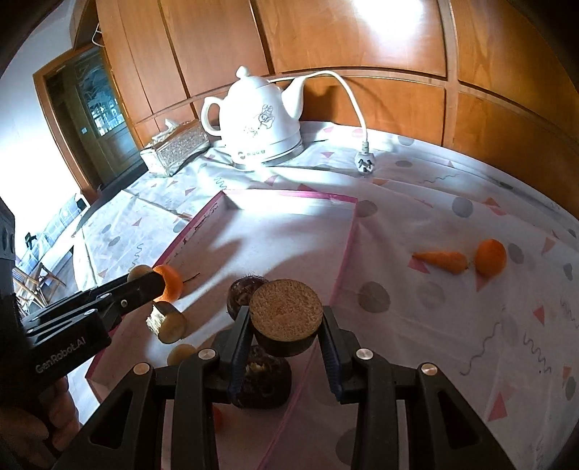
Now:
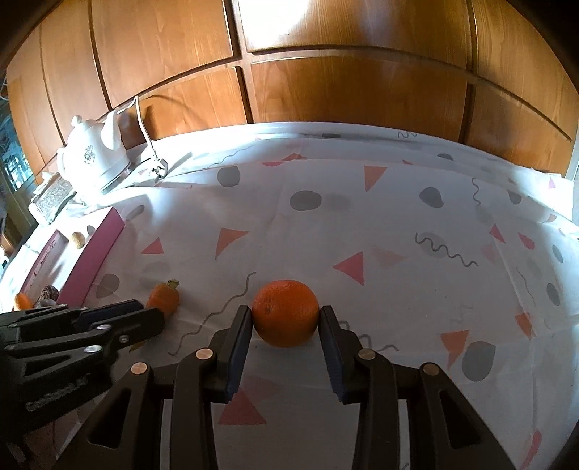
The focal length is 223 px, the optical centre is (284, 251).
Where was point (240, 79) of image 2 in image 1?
[444, 101]
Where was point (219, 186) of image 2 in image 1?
[452, 213]
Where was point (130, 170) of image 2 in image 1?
[303, 147]
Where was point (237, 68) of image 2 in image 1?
[444, 89]
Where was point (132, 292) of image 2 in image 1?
[413, 310]
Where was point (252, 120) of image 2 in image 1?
[443, 143]
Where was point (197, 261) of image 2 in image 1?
[464, 289]
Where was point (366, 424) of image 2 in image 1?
on the gripper
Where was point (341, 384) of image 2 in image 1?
on the gripper
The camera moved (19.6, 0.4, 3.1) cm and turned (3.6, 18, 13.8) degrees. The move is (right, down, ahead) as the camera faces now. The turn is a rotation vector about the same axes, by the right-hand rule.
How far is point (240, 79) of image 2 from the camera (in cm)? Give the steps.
Match in image 1: (444, 101)
Lens distortion: too large to triangulate
Estimated depth ~ 29.3 cm
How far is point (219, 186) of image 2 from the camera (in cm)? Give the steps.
Match in image 1: (452, 213)
Lens distortion: too large to triangulate
Estimated depth ~ 24.7 cm
